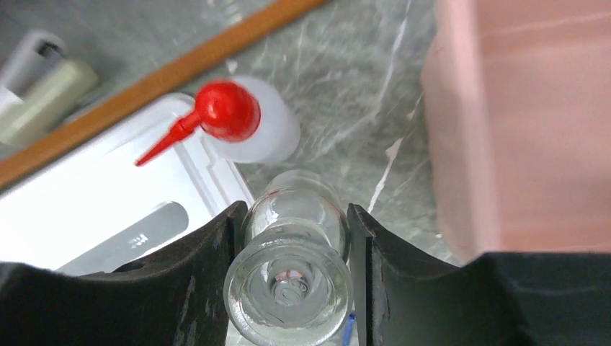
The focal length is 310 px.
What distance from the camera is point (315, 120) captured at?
30.2cm

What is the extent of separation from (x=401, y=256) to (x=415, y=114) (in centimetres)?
23.8

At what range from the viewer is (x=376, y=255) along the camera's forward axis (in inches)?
3.34

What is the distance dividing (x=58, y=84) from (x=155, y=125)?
3.35 inches

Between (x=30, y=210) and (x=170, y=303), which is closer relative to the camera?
(x=170, y=303)

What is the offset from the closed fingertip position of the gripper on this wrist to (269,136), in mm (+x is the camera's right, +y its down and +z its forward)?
(-21, -41, 53)

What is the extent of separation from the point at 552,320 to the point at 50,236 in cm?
40.0

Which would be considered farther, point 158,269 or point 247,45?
point 247,45

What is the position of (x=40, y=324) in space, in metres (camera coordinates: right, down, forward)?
(-0.031, 0.018, 0.036)

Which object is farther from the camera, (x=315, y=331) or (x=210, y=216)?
(x=210, y=216)

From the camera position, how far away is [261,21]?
0.282 meters

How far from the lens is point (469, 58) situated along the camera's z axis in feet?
0.494

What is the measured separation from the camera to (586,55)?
27.9 cm

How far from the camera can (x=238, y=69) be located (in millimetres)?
306

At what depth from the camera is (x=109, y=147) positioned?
0.302 meters

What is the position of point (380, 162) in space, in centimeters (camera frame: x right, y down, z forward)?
(6.6, -0.9, 29.9)

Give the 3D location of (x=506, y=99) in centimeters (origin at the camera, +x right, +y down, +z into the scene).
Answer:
(18.0, -6.6, 28.6)

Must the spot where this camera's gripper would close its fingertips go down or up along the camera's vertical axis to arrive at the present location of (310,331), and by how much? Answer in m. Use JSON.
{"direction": "down", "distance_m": 0.034}

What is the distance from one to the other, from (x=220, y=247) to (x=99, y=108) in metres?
0.275

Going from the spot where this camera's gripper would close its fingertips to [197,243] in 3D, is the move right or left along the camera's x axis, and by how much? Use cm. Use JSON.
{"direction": "left", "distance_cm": 2.9}

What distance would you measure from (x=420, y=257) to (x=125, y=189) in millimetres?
304

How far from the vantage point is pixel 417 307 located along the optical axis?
54 millimetres

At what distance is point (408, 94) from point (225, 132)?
19.5cm

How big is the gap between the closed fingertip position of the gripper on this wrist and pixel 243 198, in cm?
15.7

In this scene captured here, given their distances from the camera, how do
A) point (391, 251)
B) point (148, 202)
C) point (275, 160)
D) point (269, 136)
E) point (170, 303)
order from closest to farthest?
point (170, 303) → point (391, 251) → point (269, 136) → point (275, 160) → point (148, 202)

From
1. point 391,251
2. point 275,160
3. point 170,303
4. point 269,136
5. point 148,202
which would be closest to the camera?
point 170,303

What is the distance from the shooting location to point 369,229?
0.107 m
